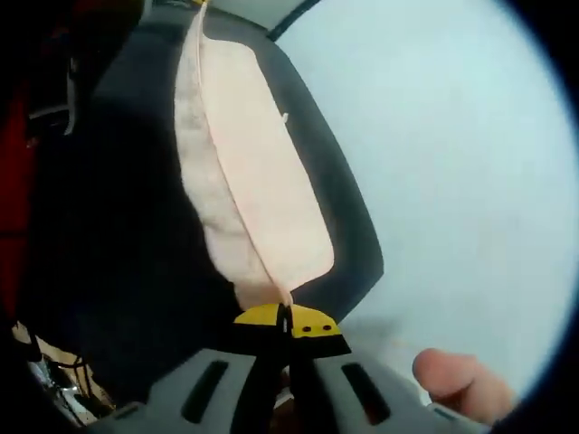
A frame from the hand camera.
Operator: What's the camera's distance to pixel column 372, row 146?
a) 66.1 in
b) 20.4 in
c) 36.7 in
d) 118.8 in
Robot: b
Operator: What's the camera's distance to pixel column 170, row 277?
a) 6.5 in
b) 3.7 in
Robot: a
Operator: What's the camera's distance to pixel column 204, row 214?
a) 8.2 in
b) 16.3 in
Robot: a
Operator: What's the camera's distance to pixel column 349, row 212?
a) 18.1 in
b) 30.9 in
Robot: a
Operator: What's the camera's distance to pixel column 412, row 86?
a) 15.0 in
b) 30.8 in
Robot: a
Operator: What's the camera's distance to pixel column 366, row 168?
a) 51.2 in
b) 21.3 in
c) 79.4 in
d) 33.0 in
Robot: b
Operator: How far away does pixel column 355, row 289 sit from the point where this was shot?
a) 9.1 in
b) 14.6 in
Robot: b
Operator: Roughly how far is pixel column 204, row 214 from pixel column 372, row 146 in the actual scene?
a) 10.5 in
b) 5.4 in
c) 2.8 in
d) 20.3 in
Robot: d
